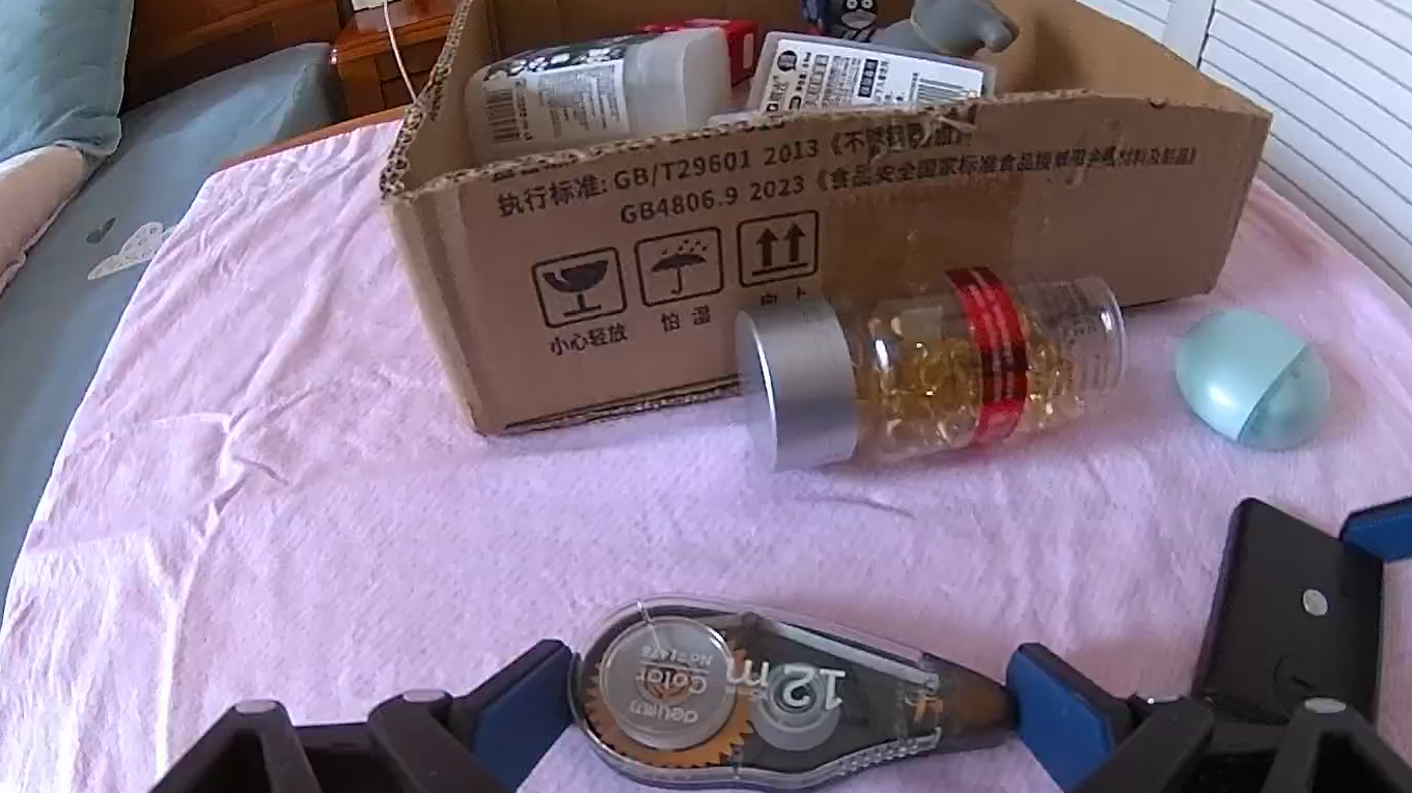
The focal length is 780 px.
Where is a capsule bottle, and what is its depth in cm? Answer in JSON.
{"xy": [938, 376], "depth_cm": 16.8}
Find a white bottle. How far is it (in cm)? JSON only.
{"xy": [596, 86], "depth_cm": 22.1}
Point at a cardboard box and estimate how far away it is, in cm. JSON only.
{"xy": [803, 190], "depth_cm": 16.9}
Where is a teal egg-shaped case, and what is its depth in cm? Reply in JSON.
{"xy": [1254, 381], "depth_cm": 19.3}
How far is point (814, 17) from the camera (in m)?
0.337
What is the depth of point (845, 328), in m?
0.168
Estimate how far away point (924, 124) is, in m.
0.165
